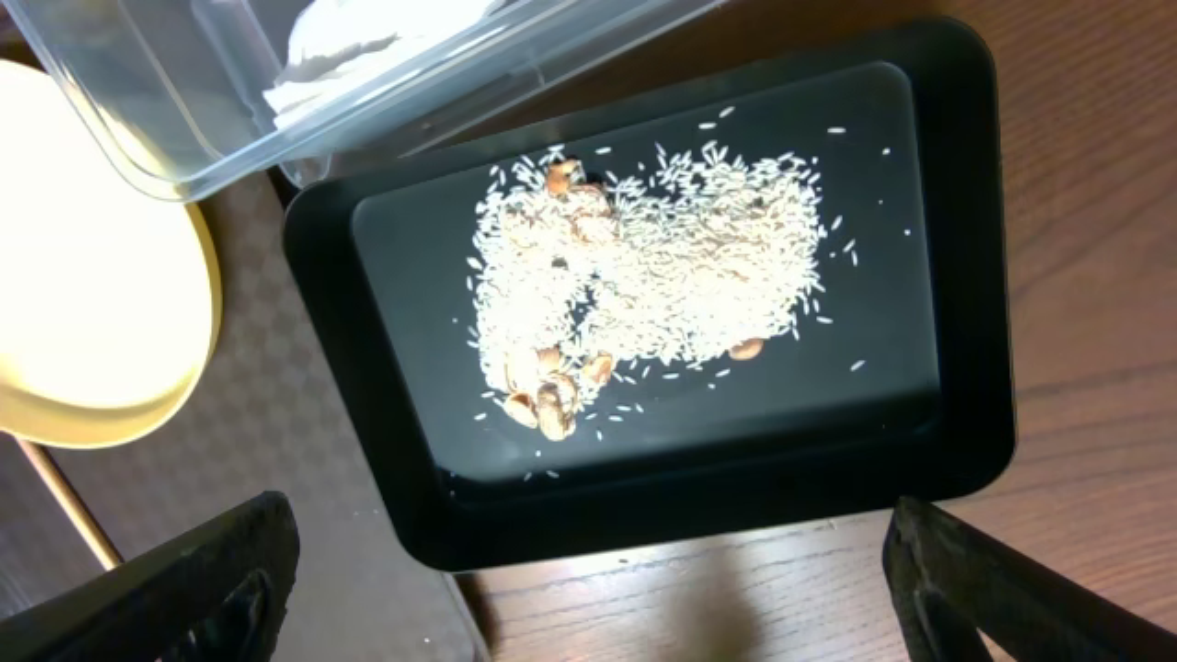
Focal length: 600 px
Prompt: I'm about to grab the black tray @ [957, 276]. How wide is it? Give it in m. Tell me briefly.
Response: The black tray @ [957, 276] is approximately 0.192 m in width.

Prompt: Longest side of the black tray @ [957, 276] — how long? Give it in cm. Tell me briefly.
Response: The overall length of the black tray @ [957, 276] works out to 27.5 cm.

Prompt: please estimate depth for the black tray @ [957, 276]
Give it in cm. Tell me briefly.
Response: The black tray @ [957, 276] is at a depth of 24.5 cm.

